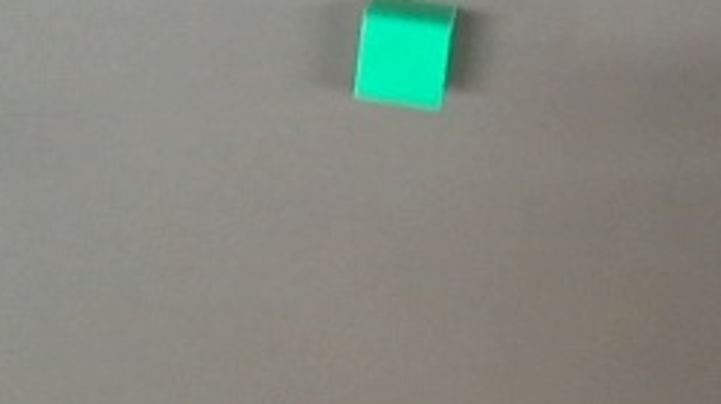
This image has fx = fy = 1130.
What's the depth to the green cube? Tell me briefly. Answer: Looking through the camera, the green cube is about 43.8 cm away.
To pick up the green cube, how wide is it across? Tell me briefly. Answer: The green cube is roughly 3.7 cm across.
